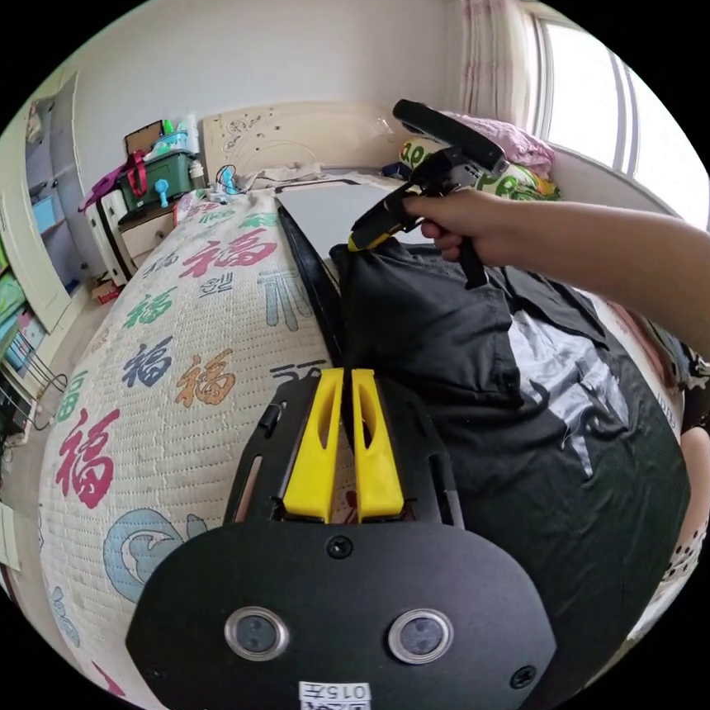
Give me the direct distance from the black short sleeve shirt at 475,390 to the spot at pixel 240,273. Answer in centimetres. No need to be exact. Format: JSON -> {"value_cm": 43}
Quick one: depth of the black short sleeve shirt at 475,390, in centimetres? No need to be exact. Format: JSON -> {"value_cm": 21}
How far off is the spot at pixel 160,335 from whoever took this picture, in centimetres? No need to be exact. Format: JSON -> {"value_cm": 28}
